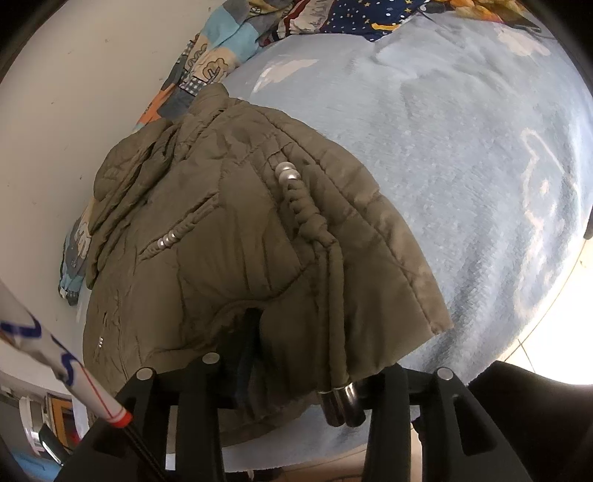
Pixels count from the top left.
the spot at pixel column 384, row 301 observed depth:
7.3 cm
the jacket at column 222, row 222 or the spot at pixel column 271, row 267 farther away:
the jacket at column 222, row 222
